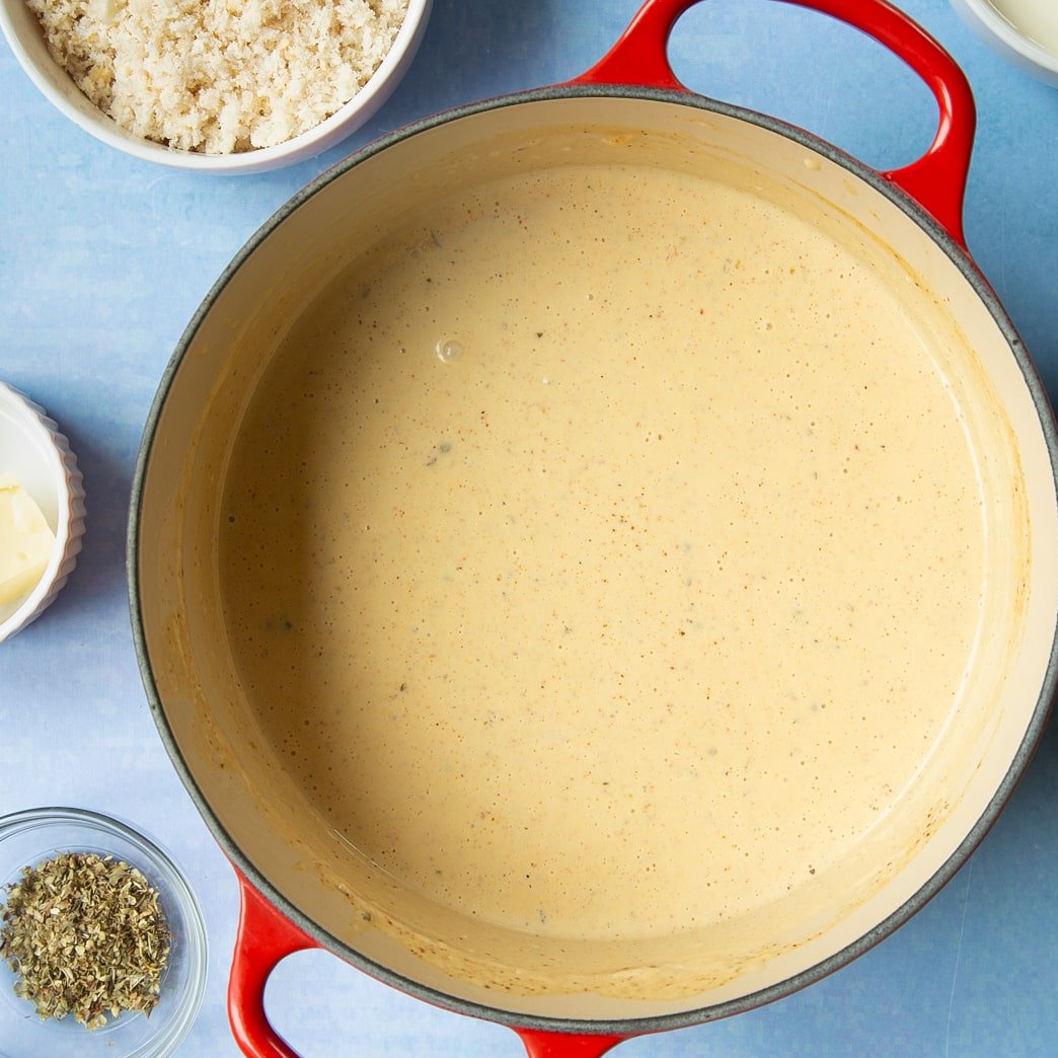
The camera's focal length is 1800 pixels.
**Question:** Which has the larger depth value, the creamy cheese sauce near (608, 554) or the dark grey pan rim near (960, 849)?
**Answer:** the creamy cheese sauce

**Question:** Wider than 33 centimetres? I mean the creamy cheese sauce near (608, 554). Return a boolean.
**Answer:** false

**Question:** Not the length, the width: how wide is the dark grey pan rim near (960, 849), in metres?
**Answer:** 0.230 metres

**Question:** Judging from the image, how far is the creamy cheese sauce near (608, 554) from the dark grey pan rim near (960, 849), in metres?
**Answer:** 0.131 metres

